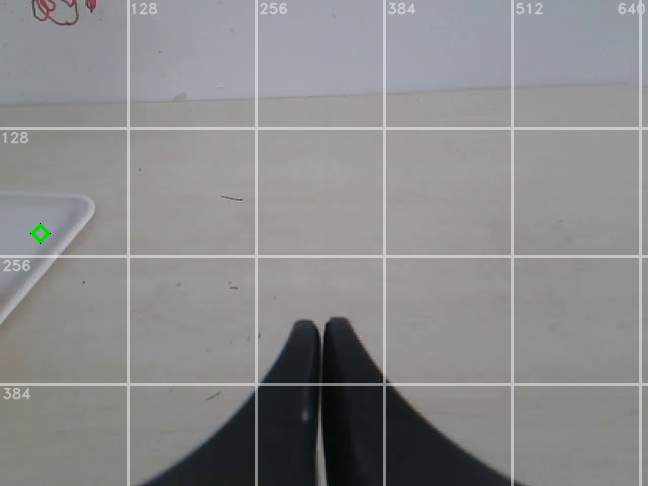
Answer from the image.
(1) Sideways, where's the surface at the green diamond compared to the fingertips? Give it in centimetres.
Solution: 24.6 centimetres left
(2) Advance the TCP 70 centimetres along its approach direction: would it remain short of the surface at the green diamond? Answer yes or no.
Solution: No
